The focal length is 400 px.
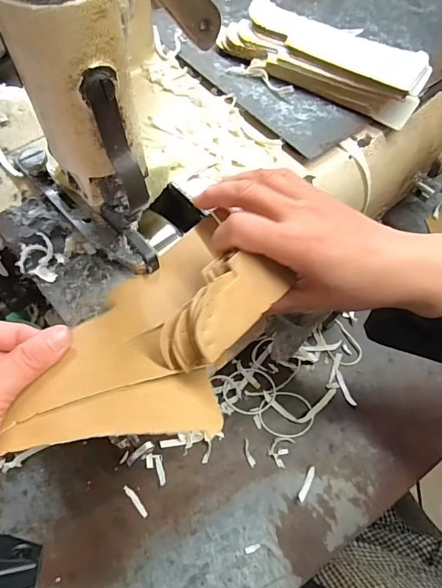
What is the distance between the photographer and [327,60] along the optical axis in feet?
1.140

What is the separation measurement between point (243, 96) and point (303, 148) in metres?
0.078

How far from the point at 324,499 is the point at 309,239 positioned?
241 millimetres

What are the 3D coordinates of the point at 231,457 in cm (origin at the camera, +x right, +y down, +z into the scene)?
(1.0, 14.6, 36.3)

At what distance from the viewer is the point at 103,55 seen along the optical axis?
0.553 feet

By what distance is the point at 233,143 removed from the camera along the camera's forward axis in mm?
342

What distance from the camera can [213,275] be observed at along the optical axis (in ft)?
0.819

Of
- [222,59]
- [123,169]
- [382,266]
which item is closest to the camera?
[123,169]

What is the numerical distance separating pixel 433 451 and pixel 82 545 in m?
0.317

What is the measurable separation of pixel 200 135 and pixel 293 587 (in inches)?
14.89

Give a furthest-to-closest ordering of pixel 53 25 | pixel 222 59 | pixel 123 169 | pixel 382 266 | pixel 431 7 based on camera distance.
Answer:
1. pixel 431 7
2. pixel 222 59
3. pixel 382 266
4. pixel 123 169
5. pixel 53 25

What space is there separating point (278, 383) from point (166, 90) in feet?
0.969

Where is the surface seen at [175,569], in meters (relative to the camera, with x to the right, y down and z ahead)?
(-0.036, 0.219, 0.324)

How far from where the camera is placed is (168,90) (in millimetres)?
370

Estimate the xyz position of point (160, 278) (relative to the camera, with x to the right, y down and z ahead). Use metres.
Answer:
(-0.043, -0.011, 0.282)

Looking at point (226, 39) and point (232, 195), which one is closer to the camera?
point (232, 195)

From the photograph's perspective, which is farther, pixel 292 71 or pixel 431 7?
pixel 431 7

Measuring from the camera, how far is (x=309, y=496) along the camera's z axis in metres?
0.353

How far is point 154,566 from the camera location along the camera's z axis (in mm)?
324

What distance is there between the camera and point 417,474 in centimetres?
36.8

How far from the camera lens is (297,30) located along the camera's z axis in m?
0.359

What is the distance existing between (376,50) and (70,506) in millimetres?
469

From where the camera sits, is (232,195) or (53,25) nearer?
(53,25)
